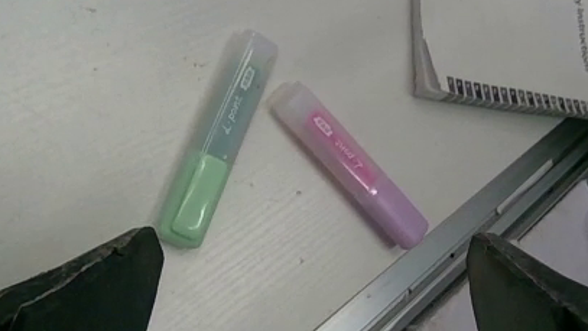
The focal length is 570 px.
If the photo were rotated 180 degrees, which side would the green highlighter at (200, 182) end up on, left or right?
Right
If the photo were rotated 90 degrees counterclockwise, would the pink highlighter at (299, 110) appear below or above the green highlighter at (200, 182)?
Above
